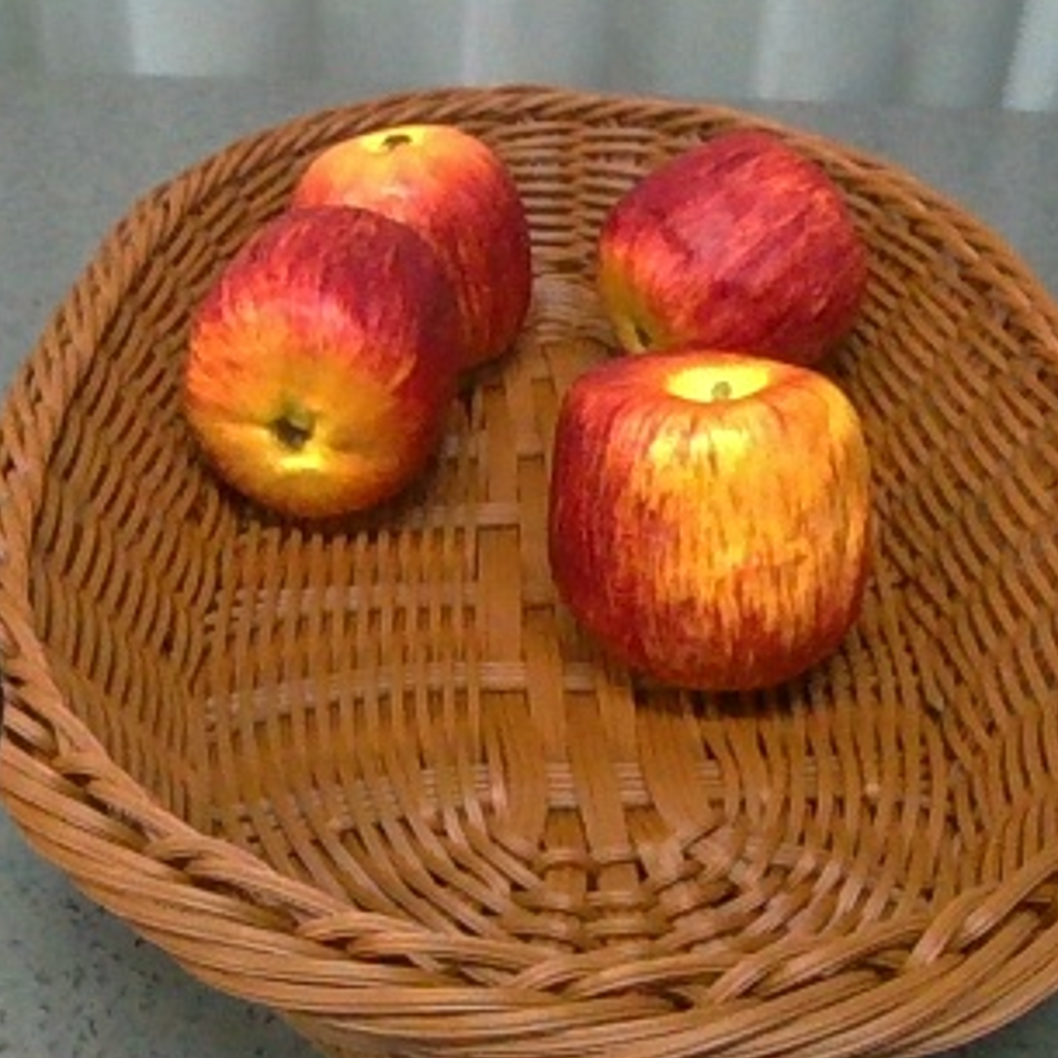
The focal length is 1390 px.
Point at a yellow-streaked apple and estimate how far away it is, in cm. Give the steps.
Position in the image: (428, 175)
Opposite edges: (353, 139), (529, 301)
Apparent size = √((529 − 353)² + (301 − 139)²) = 239 px
True size ≈ 6.7 cm
Distance = focal length × true size ÷ apparent size = 1390 × 6.7 ÷ 239 = 39.0 cm
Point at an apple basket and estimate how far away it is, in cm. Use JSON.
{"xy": [577, 903], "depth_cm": 24.9}
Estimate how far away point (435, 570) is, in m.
0.331
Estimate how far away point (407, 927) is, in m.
0.179
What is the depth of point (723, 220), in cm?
35.0
